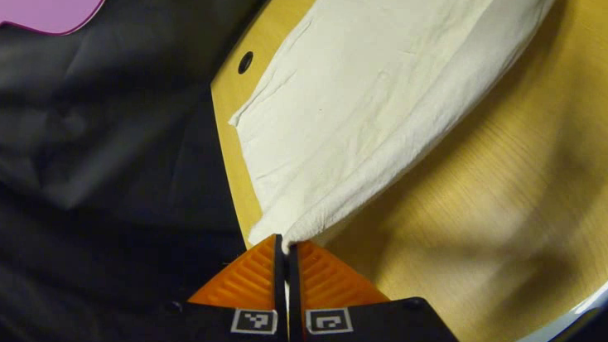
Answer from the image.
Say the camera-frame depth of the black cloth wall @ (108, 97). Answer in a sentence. The estimated depth of the black cloth wall @ (108, 97) from the camera is 42.6 cm.
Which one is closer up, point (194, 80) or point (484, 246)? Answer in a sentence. Between point (194, 80) and point (484, 246), the one closer to the camera is point (484, 246).
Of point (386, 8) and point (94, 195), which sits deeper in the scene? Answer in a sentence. Between point (386, 8) and point (94, 195), the more distant from the lens is point (94, 195).
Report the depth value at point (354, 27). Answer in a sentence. The distance between the lens and point (354, 27) is 25.4 cm.
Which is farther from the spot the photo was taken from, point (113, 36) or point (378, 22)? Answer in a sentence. Of point (113, 36) and point (378, 22), the one with the larger depth is point (113, 36).
